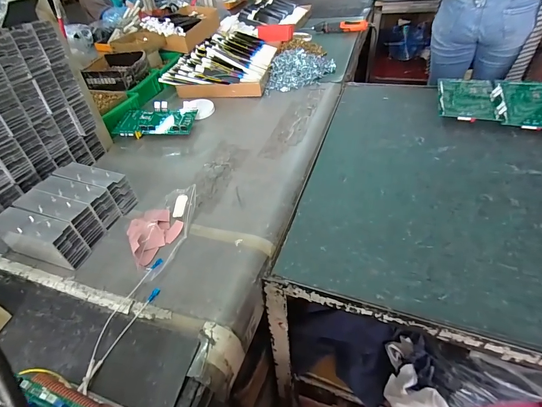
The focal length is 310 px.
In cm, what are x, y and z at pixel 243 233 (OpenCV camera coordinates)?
(-5.3, 5.4, 58.0)

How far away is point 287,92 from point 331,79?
18.2cm

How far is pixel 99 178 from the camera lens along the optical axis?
0.63m

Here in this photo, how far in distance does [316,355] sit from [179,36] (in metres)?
1.21

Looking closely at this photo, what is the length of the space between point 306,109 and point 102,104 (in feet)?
2.08

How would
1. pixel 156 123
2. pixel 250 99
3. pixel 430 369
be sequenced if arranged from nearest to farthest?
1. pixel 430 369
2. pixel 156 123
3. pixel 250 99

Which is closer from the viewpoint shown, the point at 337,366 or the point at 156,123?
the point at 337,366

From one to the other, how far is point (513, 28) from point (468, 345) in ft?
4.65

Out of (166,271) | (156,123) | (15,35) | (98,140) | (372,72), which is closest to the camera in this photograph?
(166,271)

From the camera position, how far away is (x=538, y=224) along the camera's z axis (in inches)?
22.57

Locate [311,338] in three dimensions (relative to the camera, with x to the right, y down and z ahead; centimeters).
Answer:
(9.6, 32.4, 77.2)

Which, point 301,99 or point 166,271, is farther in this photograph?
point 301,99

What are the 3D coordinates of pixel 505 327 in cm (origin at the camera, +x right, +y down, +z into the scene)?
(30.9, 16.4, 44.1)

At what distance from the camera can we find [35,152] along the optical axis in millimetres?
655

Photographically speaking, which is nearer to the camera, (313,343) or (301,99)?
(313,343)

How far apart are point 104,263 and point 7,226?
0.23m

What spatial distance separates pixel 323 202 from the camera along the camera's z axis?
63.8 centimetres

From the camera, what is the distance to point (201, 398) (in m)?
0.40

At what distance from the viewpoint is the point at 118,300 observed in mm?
494

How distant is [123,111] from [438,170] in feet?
2.88

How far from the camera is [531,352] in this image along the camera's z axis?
0.42m

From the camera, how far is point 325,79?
1102 millimetres

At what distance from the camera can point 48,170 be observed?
694mm
